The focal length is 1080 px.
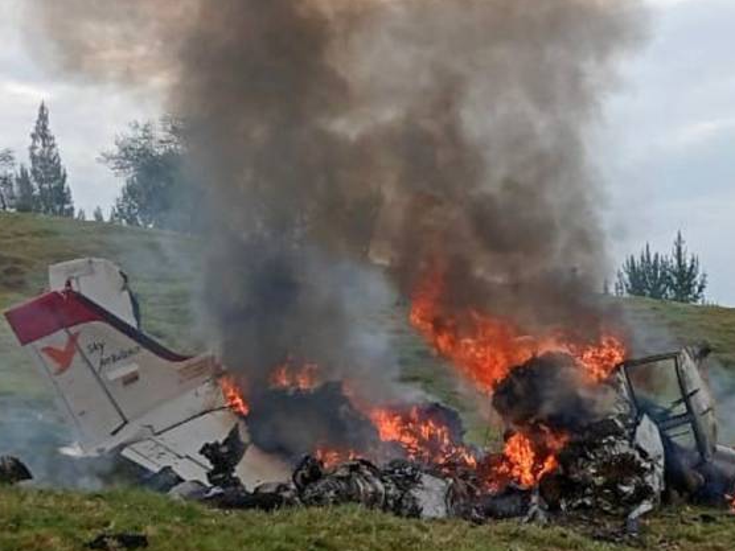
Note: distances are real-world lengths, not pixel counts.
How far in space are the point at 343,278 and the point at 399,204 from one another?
1.86 meters

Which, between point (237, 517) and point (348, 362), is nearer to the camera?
point (237, 517)

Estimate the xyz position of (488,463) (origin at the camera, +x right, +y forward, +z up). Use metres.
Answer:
(2.10, 18.62, -3.25)

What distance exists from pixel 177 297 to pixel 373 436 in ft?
67.6

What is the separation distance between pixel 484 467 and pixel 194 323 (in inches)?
322

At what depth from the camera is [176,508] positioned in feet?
44.3

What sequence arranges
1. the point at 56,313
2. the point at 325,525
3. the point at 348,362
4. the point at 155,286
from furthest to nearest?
1. the point at 155,286
2. the point at 348,362
3. the point at 56,313
4. the point at 325,525

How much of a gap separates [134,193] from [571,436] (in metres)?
62.9

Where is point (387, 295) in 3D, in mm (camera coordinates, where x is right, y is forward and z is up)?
(446, 23359, -428)

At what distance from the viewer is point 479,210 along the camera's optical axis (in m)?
20.8

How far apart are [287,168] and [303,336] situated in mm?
3198

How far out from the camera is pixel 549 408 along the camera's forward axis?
18.1m

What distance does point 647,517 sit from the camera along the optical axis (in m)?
16.4

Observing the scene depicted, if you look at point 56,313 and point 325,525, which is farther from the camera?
point 56,313

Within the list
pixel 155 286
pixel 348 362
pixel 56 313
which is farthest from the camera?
pixel 155 286

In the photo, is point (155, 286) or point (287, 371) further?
point (155, 286)

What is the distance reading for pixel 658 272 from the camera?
68393 millimetres

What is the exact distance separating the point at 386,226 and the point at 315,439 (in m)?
4.49

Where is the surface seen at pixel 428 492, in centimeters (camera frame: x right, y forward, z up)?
(92, 1614, -325)

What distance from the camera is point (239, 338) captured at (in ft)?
66.9

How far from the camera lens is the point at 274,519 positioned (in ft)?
43.8

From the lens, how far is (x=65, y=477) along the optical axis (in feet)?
56.0

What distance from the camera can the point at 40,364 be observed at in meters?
17.7
